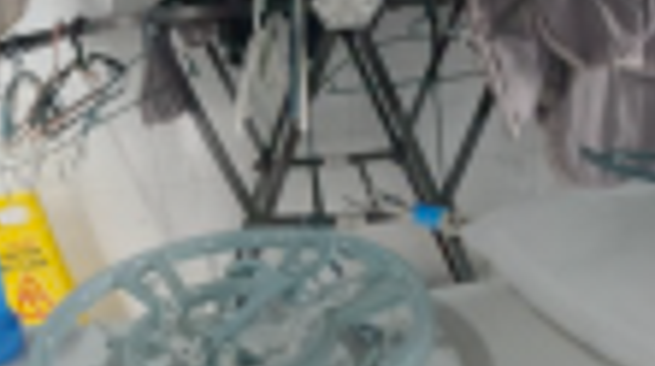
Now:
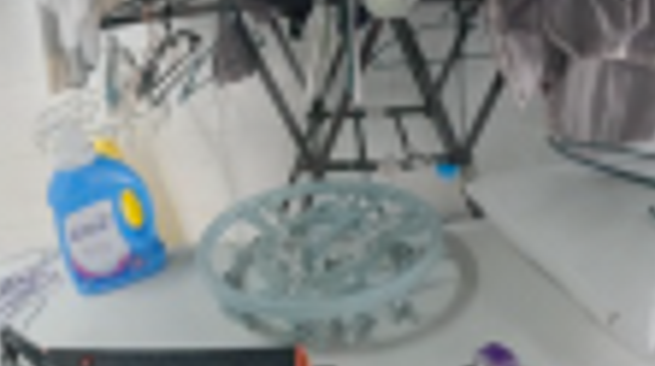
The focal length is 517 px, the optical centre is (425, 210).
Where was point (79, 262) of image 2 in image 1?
out of view
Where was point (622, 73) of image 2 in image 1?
[634, 88]
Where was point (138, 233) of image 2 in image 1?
out of view
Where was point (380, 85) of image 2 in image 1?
[338, 123]
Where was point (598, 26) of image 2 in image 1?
[606, 28]
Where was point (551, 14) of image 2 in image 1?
[548, 17]
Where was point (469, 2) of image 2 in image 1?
[445, 8]
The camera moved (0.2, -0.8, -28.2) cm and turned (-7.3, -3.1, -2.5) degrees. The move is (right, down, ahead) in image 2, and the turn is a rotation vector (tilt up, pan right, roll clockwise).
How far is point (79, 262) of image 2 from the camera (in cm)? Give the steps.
In image 1: out of view, so can't triangulate
Estimated depth ≈ 58.9 cm
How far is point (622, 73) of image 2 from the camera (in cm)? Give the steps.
In image 1: (634, 88)
Lens distortion: too large to triangulate
Estimated depth ≈ 121.4 cm
